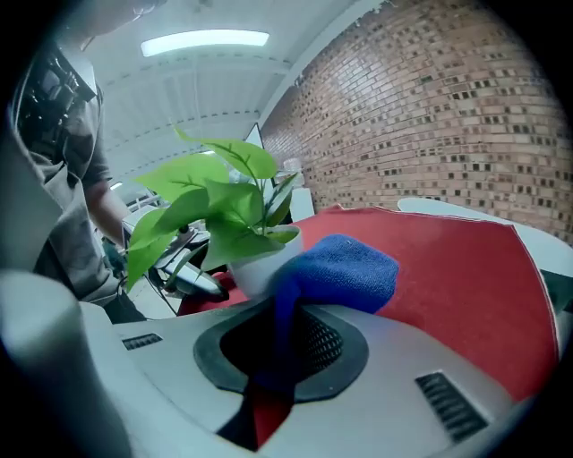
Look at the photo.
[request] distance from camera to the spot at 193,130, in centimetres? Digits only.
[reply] 274.3
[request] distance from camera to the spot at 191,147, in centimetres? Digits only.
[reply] 366.3
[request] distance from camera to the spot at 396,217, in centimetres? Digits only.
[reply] 34.2
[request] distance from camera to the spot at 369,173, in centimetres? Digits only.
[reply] 130.6
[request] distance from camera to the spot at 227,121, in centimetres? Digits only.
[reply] 284.3
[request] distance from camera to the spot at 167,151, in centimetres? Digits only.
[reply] 321.4
